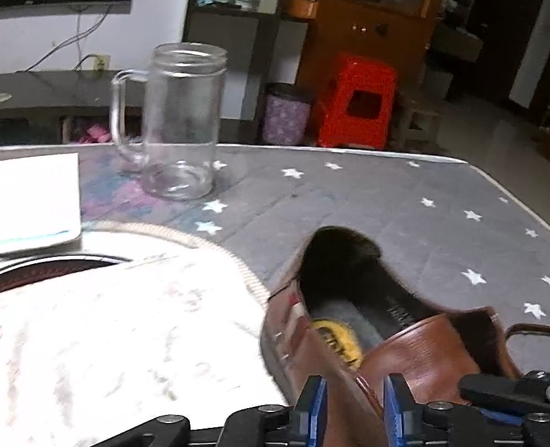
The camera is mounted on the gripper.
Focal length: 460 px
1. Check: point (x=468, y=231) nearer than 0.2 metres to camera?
no
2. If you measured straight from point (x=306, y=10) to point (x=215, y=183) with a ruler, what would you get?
The distance is about 1.90 metres.
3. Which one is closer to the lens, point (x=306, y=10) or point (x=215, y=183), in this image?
It looks like point (x=215, y=183) is nearer.
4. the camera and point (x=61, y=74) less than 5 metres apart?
yes
